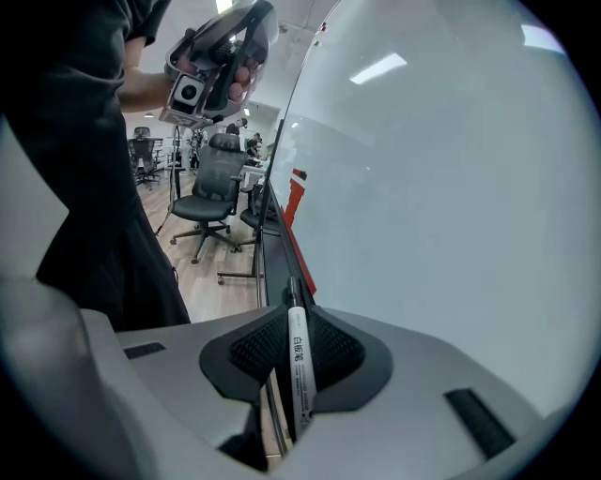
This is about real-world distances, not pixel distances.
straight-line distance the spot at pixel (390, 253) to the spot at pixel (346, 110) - 17.1 cm
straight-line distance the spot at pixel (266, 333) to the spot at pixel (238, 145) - 167.5 cm
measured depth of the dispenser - not in frame
